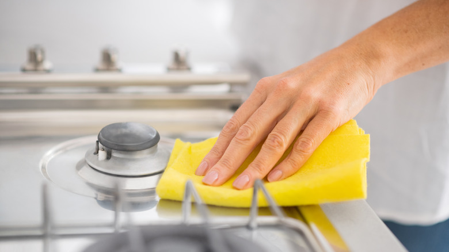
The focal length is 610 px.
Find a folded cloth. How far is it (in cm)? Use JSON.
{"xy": [296, 189], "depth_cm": 49.5}
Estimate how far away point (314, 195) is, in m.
0.492
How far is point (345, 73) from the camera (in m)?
0.595
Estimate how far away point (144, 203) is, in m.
0.506
